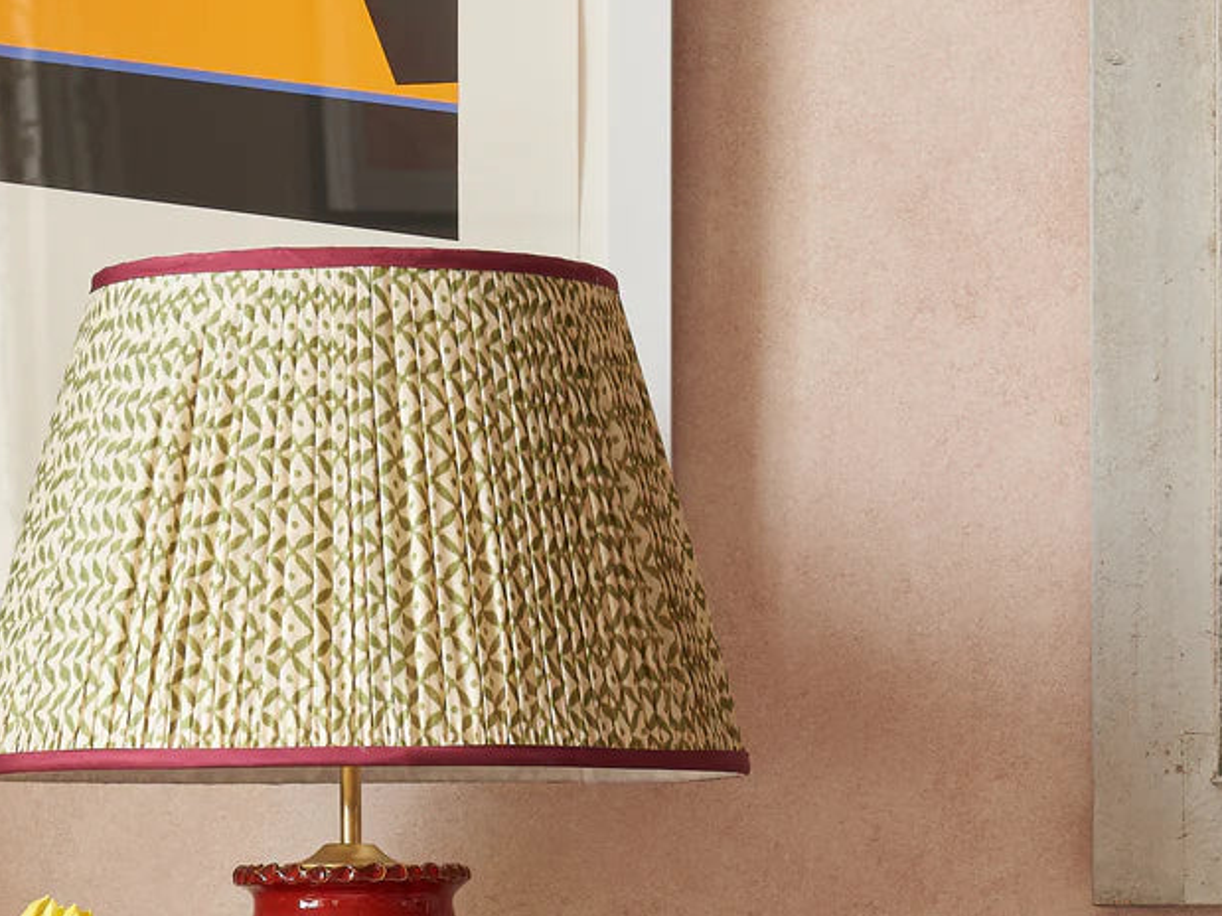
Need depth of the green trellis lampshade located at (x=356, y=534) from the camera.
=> Looks like 1.74 m.
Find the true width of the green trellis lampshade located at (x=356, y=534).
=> I'd say 0.31 m.
